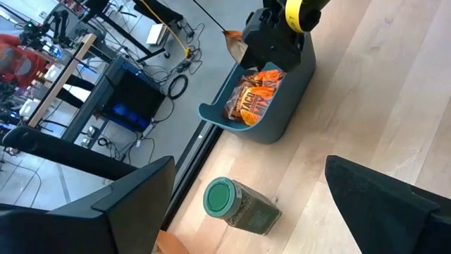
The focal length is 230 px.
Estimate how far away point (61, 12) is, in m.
2.358
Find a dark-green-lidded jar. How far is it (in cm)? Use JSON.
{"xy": [235, 204], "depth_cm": 24.3}
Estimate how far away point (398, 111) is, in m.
0.283
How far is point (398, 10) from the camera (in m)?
0.346
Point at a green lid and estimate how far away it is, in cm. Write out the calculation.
Position in the image: (221, 200)
Endpoints: (222, 177), (222, 217)
Size in pixels = 217 − 177 = 40 px
Actual size ≈ 4.3 cm
Depth = focal length × actual size / size in pixels = 230 × 4.3 / 40 = 24.7 cm
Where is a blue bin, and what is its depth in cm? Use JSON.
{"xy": [265, 131], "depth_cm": 33.0}
